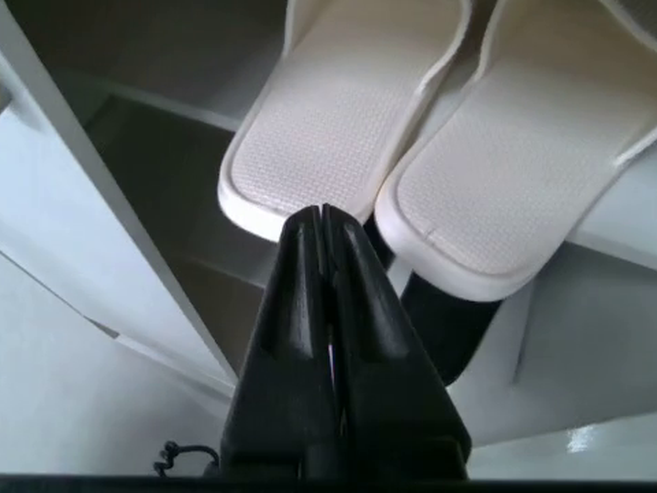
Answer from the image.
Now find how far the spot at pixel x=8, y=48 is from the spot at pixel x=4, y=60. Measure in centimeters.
~0.7 centimeters
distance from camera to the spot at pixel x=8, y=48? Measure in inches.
~8.5 inches
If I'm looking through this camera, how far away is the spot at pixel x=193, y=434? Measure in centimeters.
~69.6 centimeters
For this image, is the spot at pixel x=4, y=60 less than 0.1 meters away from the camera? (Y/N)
N
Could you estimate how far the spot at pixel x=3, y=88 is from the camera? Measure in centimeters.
~23.3 centimeters
